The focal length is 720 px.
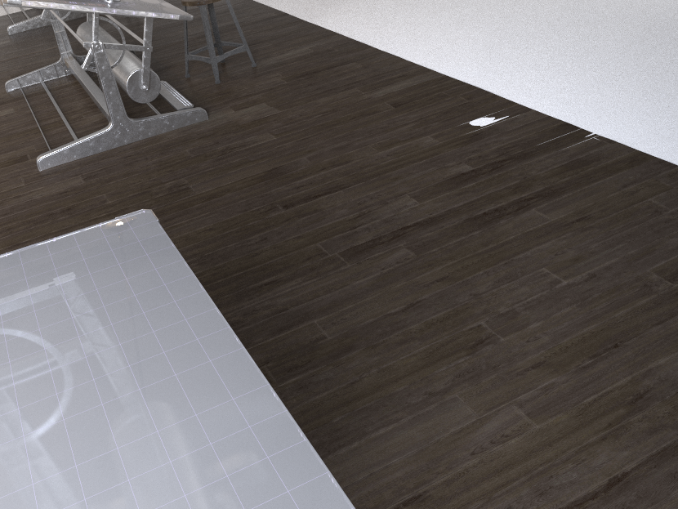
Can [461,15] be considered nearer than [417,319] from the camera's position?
No

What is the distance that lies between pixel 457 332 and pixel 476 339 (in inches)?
2.7

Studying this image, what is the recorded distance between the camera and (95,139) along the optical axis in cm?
391

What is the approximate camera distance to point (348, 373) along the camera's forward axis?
2198mm

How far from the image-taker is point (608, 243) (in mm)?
2604

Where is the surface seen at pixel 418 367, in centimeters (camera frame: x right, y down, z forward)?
(24, 34, 218)

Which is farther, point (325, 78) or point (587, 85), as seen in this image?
point (325, 78)

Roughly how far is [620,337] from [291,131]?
2.19 metres

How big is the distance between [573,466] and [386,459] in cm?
46

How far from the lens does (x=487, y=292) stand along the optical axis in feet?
8.05

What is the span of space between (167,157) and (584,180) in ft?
6.80

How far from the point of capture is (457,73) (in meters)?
4.29

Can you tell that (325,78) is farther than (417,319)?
Yes

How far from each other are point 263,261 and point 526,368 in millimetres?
1107

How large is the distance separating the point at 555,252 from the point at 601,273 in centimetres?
19

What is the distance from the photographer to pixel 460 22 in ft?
16.9

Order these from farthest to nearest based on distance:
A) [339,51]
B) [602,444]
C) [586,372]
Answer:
1. [339,51]
2. [586,372]
3. [602,444]

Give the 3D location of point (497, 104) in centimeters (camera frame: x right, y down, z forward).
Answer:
(83, -79, 381)

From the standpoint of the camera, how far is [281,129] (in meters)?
3.90

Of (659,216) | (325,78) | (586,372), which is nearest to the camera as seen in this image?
(586,372)

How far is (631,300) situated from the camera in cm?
233

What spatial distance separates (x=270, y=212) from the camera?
3118mm

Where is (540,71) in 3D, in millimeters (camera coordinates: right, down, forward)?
(1144, -1042, 4130)
